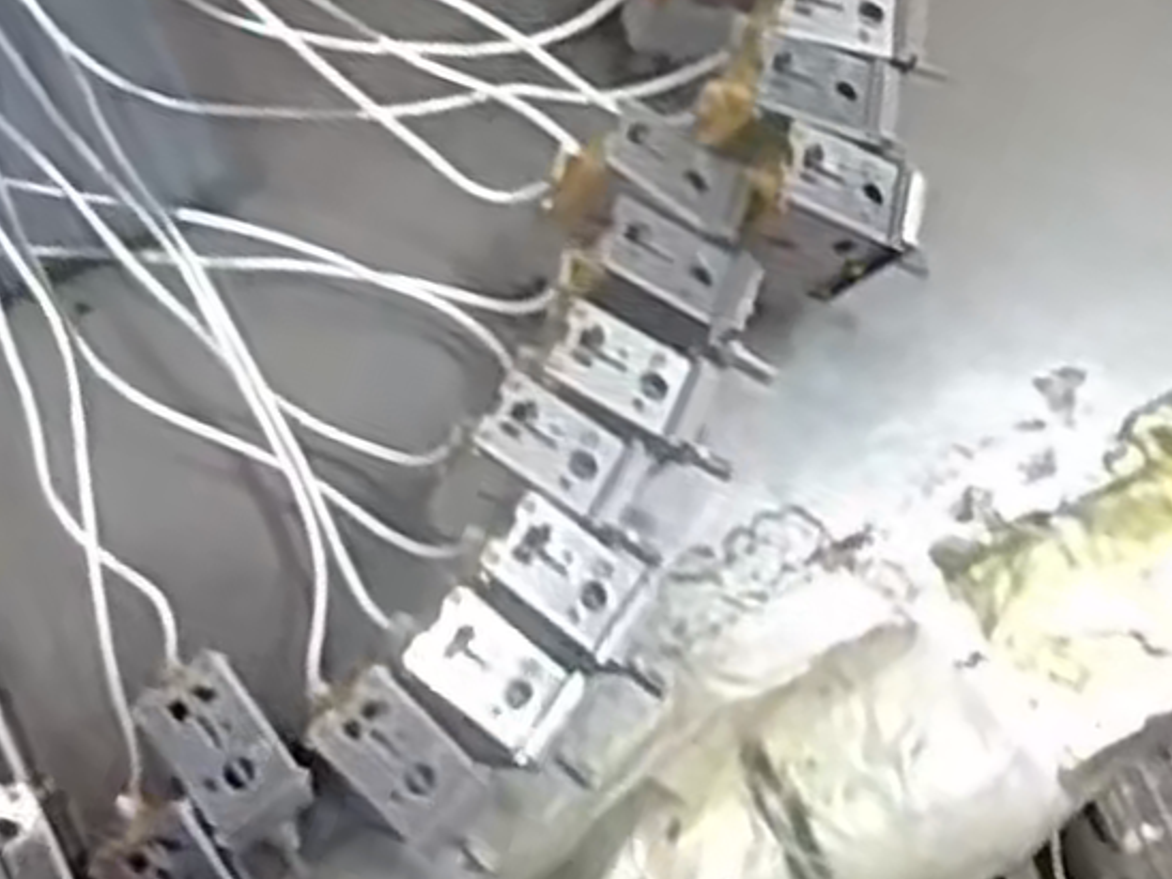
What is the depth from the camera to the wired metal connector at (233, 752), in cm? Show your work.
Edges: (165, 674), (282, 837)
Actual size parallel to the image plane ≈ 4.3 cm
Size in the image = √((282 - 165)² + (837 - 674)²) = 201 px
Focal length ≈ 1640 px
Distance = focal length × actual size / size in the image = 1640 × 4.3 / 201 = 35.1 cm
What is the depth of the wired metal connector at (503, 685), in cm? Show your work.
Edges: (427, 625), (561, 730)
Actual size parallel to the image plane ≈ 3.8 cm
Size in the image = √((561 - 427)² + (730 - 625)²) = 170 px
Distance = focal length × actual size / size in the image = 1640 × 3.8 / 170 = 36.7 cm
